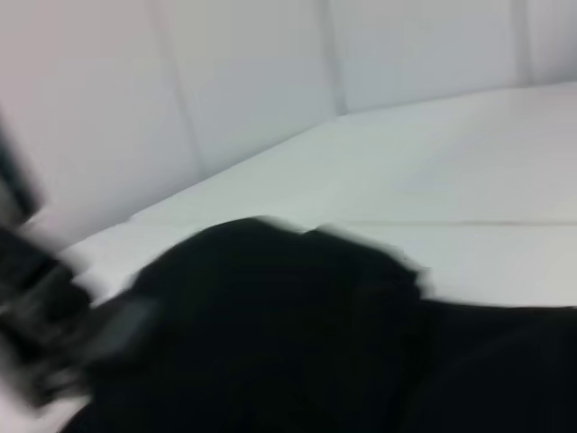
line length the point at (261, 130) to the point at (26, 132) (metres): 0.437
the point at (49, 53) camera depth (metres): 0.791
distance the point at (306, 194) to the point at (49, 53) (metres): 0.430
which farther the point at (304, 43) or the point at (306, 194): point at (304, 43)
the point at (495, 217) depth value (metres): 0.468
